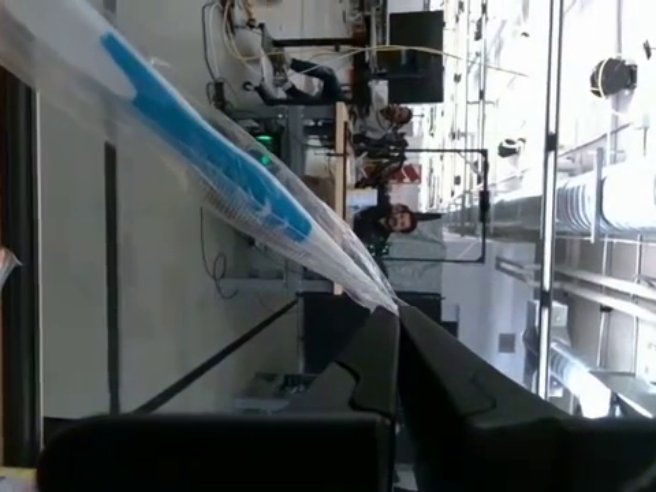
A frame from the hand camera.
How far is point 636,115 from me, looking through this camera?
3.19 m.
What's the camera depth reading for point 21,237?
0.41 m.
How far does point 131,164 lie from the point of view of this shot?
2.15 m.
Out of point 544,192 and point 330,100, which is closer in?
Point 330,100.
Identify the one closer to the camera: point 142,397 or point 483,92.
Point 142,397.
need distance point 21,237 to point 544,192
4.42 m.
